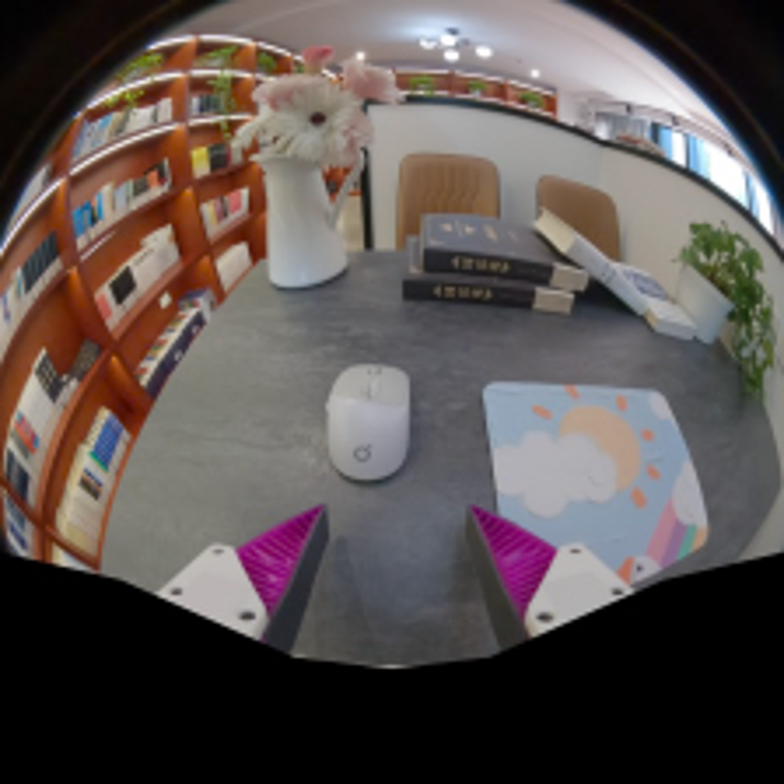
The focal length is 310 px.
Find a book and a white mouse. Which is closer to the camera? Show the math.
Book: pixel (484, 246), depth ≈ 35.5 cm
White mouse: pixel (369, 407), depth ≈ 21.7 cm
Depths: 21.7 < 35.5
Closer: white mouse
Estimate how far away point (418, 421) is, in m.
0.256
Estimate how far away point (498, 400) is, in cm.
26.7
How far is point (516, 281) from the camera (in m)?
0.359
